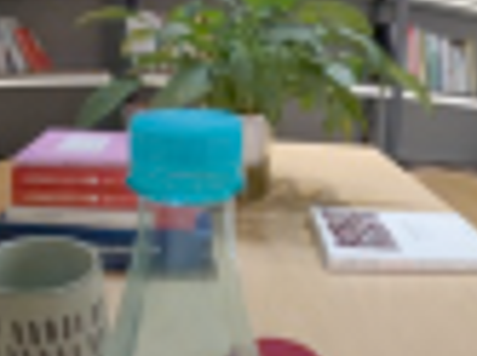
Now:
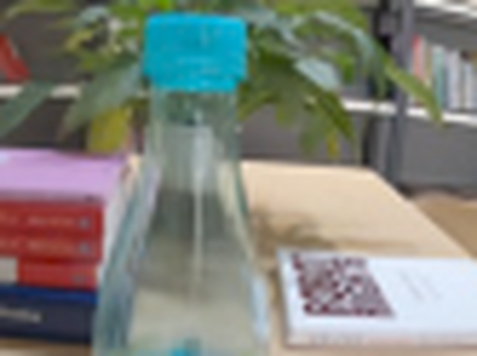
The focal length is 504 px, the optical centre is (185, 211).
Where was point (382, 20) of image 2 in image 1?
[378, 10]
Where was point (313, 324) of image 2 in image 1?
[343, 253]
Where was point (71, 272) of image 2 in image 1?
hidden
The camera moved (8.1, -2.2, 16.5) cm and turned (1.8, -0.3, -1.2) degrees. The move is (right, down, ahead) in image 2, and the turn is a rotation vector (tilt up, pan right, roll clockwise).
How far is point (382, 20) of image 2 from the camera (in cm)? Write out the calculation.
Match in image 1: (378, 10)
Lens distortion: too large to triangulate
Depth ≈ 183.4 cm
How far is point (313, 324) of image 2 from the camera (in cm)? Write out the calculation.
Match in image 1: (343, 253)
Lens distortion: too large to triangulate
Depth ≈ 38.7 cm
